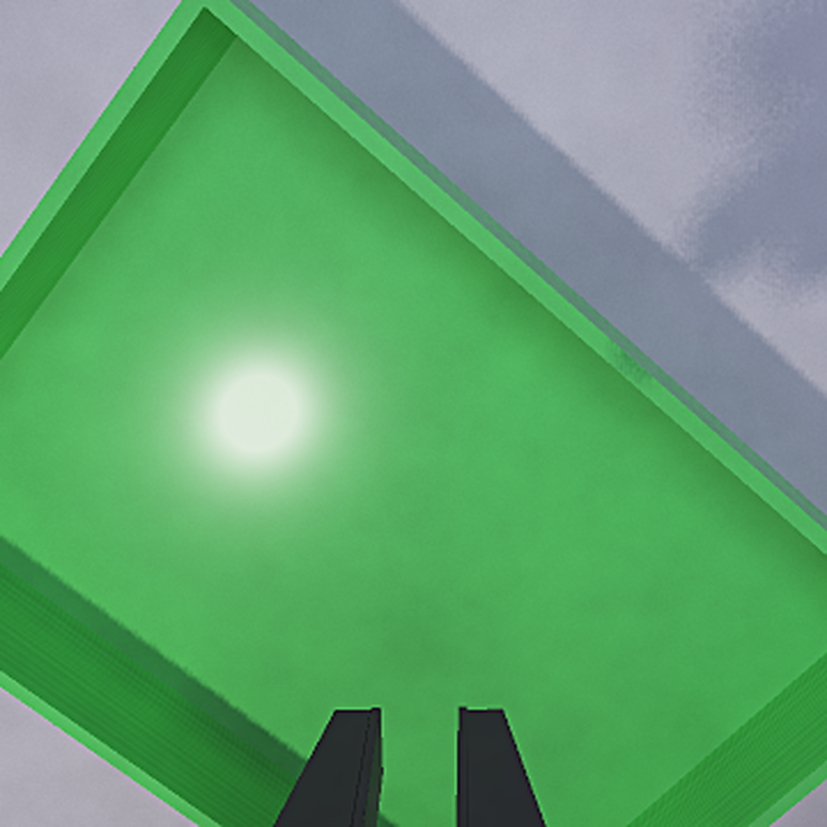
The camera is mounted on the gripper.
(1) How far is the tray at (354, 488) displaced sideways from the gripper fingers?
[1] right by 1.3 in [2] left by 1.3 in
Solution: [2]
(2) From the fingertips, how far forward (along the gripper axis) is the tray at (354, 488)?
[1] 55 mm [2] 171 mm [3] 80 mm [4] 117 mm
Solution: [2]
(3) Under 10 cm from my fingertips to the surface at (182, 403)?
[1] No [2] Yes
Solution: [1]
